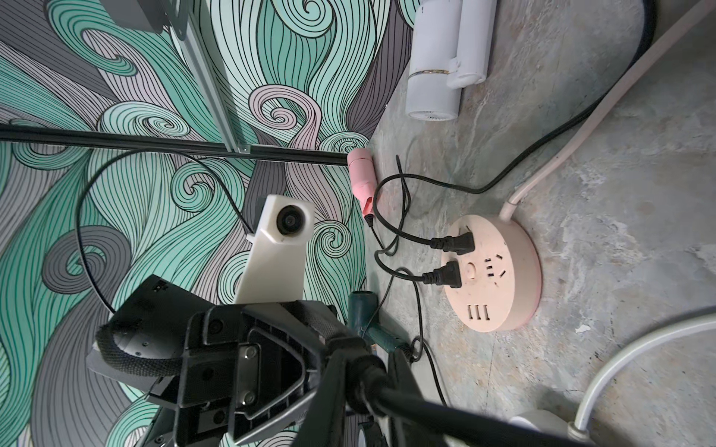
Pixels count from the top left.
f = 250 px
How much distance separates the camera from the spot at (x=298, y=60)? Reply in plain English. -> The depth of the spot at (x=298, y=60) is 508 millimetres.
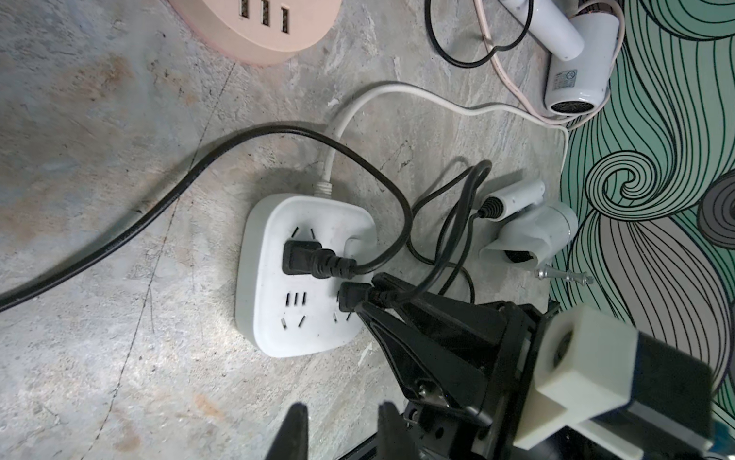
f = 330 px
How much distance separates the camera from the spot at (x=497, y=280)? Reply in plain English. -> The depth of the spot at (x=497, y=280) is 483 millimetres.
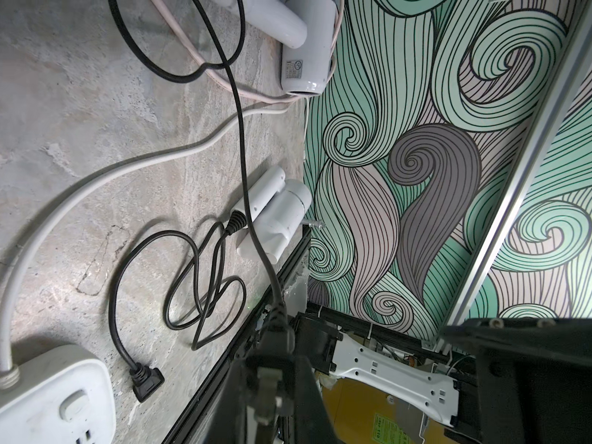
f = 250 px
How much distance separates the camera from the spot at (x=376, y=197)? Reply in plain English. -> The depth of the spot at (x=376, y=197) is 637 millimetres.
